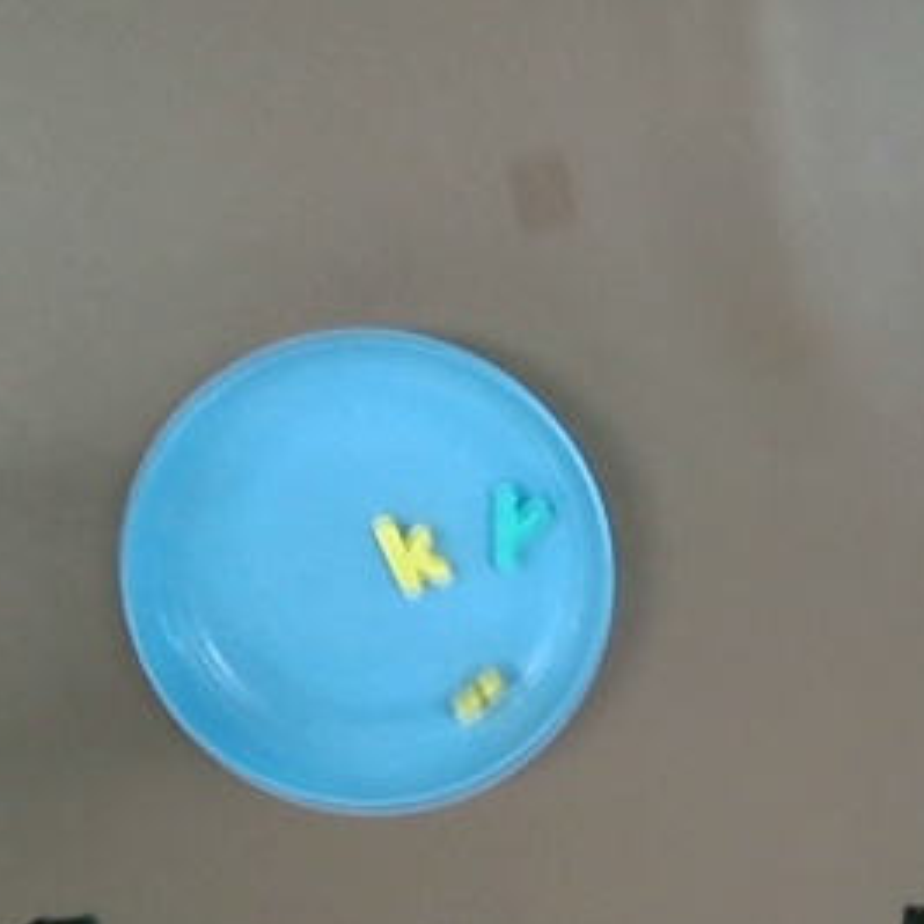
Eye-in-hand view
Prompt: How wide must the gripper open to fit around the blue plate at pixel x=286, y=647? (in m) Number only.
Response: 0.198

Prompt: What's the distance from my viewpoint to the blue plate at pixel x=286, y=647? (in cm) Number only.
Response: 56.4

